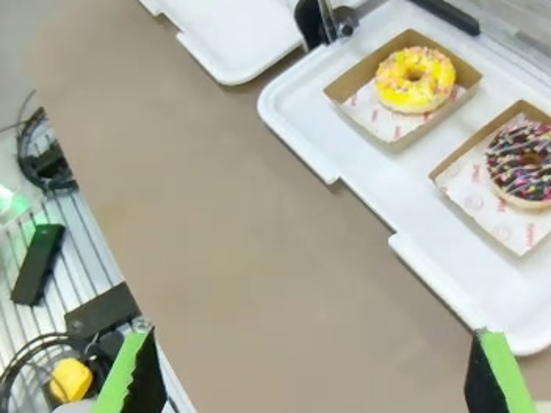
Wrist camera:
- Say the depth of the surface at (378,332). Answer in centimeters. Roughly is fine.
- 52 cm.
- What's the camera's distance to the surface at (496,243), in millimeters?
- 515 mm.
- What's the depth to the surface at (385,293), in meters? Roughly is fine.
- 0.54 m.
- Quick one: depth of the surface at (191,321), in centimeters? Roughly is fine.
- 60 cm.
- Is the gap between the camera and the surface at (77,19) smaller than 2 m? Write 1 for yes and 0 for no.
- 1
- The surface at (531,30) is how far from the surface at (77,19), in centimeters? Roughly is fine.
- 89 cm.
